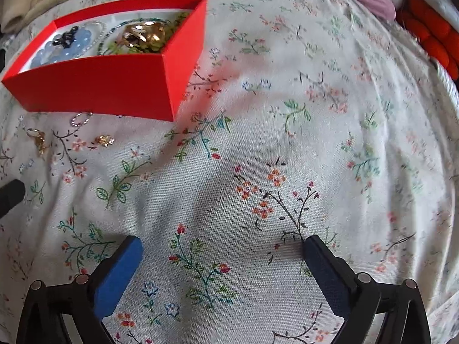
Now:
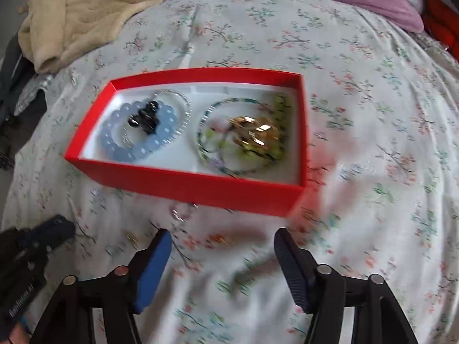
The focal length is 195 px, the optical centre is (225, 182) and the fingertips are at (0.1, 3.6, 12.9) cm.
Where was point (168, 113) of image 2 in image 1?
[85, 35]
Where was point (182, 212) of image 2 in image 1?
[79, 120]
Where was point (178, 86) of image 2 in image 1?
[102, 18]
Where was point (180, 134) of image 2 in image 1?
[89, 49]
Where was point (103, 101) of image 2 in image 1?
[43, 37]
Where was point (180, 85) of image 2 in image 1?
[104, 17]
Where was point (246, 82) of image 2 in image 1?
[157, 8]
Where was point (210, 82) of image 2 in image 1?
[127, 11]
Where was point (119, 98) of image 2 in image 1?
[56, 33]
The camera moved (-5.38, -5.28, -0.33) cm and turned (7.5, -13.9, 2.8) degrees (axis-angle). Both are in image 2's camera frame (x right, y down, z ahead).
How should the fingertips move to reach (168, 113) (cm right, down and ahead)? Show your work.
In image 1: (85, 35)
Lens distortion: too large to triangulate
Depth: about 14.4 cm
Right of the camera: about -4.5 cm
Down from the camera: about -5.5 cm
From the fingertips = (right, down, depth) - fingertips = (-4.5, -5.5, 14.4) - (0.1, 3.6, 12.9) = (-4.6, -9.1, 1.5) cm
Between the fingers? no
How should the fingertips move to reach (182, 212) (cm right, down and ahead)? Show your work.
In image 1: (79, 120)
Lens distortion: too large to triangulate
Depth: about 15.5 cm
Right of the camera = (x - centre x) * depth / focal length = (182 - 225) * 15.5 / 195 = -3.4 cm
Down from the camera = (y - centre y) * depth / focal length = (212 - 182) * 15.5 / 195 = 2.4 cm
From the fingertips = (right, down, depth) - fingertips = (-3.4, 2.4, 15.5) - (0.1, 3.6, 12.9) = (-3.5, -1.2, 2.6) cm
Between the fingers? no
